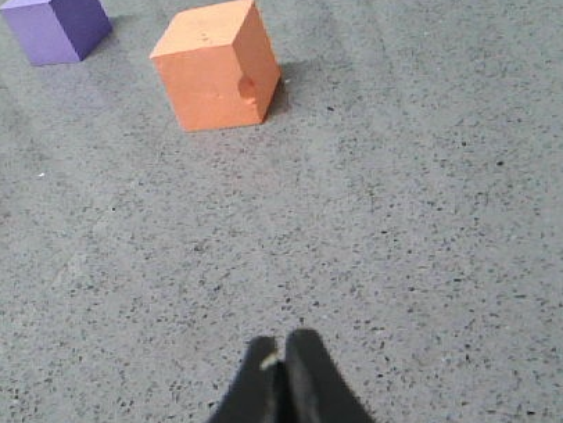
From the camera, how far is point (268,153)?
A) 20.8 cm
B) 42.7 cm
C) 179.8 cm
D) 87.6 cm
B
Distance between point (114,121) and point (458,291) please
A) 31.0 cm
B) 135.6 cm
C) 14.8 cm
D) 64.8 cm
A
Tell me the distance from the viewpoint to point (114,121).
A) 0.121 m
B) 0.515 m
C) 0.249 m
B
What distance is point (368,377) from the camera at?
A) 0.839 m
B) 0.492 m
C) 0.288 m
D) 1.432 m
C
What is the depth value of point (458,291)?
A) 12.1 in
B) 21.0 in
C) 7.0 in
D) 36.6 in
A
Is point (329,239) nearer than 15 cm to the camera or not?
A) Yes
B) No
B
